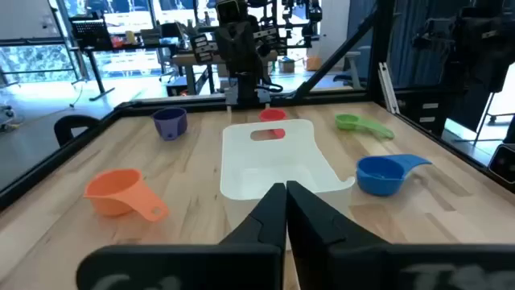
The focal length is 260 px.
From the wrist cam's point of view, where is the orange cup at (117, 198) relative to the gripper's aim, horizontally and vertically (centimetres)? Return JSON. Count right and down as positive. -> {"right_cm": -18.5, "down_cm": 11.1}
how far ahead of the gripper tips is the orange cup at (117, 198) along its axis
Use centimetres. Return JSON. -> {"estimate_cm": 17.9}
